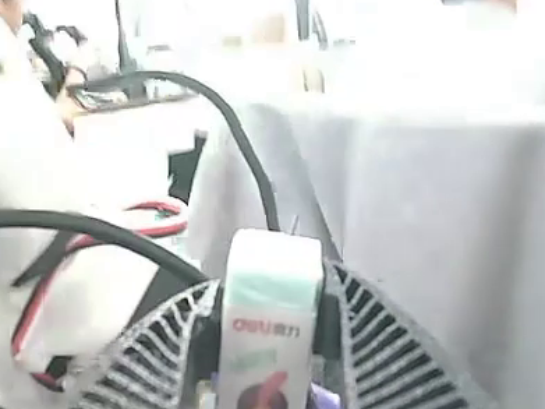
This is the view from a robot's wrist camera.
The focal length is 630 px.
* **measured distance point [432, 131] to point [268, 260] (centimeters):** 45.5
* **point [457, 321] compared to point [311, 215], nearer:** point [457, 321]
* **nearest pick (point [268, 260], point [314, 203]):** point [268, 260]
* **point [524, 176] depth (from camera) (centimeters):** 51.7
